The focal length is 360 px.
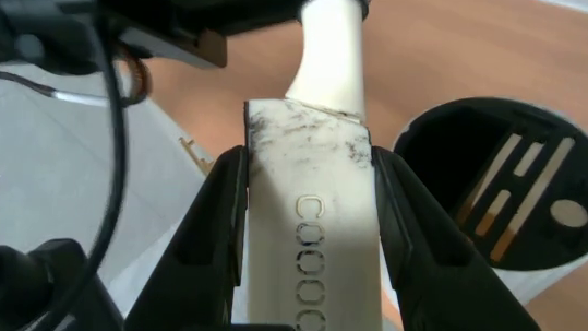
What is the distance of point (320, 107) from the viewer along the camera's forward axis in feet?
0.505

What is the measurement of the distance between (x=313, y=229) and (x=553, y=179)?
211 millimetres

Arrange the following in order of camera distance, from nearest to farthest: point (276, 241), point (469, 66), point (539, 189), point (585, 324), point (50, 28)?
1. point (276, 241)
2. point (50, 28)
3. point (539, 189)
4. point (585, 324)
5. point (469, 66)

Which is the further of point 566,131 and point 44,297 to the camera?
point 44,297

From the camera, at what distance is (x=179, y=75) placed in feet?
2.510

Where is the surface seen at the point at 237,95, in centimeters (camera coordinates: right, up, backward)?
(-10.9, 13.3, -68.3)

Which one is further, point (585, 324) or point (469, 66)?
point (469, 66)

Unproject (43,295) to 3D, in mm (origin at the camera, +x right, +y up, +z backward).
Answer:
(-307, -159, -425)

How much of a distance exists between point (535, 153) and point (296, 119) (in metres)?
0.214

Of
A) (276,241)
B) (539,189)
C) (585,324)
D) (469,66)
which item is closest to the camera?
(276,241)

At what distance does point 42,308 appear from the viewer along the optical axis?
16.69 inches

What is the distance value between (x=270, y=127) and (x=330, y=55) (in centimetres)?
4.2

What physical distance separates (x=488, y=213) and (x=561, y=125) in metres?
0.096

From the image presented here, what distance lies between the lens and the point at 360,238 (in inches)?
5.29

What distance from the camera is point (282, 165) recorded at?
14.6 cm

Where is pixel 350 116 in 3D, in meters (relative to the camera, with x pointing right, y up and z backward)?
(0.024, 0.021, -0.154)

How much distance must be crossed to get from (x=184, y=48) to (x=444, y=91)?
508 millimetres

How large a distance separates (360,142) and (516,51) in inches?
24.29

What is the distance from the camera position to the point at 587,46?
600 millimetres

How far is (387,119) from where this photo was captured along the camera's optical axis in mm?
577

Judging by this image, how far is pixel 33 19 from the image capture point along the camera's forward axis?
181mm

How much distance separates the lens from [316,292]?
0.129 meters

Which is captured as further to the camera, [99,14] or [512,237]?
[512,237]
